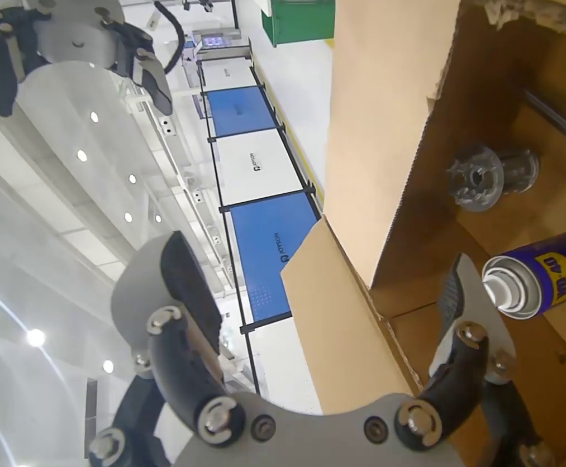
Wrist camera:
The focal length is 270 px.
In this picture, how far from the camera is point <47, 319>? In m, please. Approximately 6.98 m.
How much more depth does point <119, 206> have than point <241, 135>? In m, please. Point <119, 206> is farther by 5.07 m.
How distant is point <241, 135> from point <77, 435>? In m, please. Close to 8.40 m.
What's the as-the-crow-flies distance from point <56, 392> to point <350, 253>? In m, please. ~9.25 m
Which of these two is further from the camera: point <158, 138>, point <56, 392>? The more distant is point <158, 138>.
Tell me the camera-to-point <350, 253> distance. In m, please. Roughly 0.28 m.
